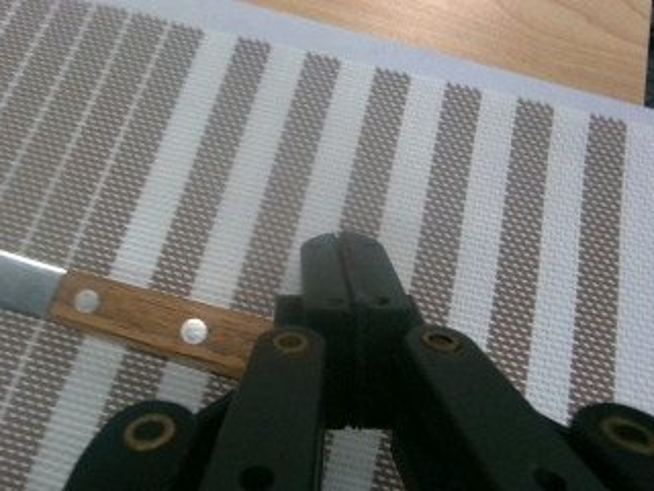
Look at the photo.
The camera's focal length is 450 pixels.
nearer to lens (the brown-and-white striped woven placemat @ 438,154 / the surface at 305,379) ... the surface at 305,379
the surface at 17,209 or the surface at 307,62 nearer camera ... the surface at 17,209
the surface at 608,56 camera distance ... 181 millimeters
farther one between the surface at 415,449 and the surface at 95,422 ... the surface at 95,422
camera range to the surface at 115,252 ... 117 millimeters
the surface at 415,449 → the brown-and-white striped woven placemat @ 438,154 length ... 91 millimeters
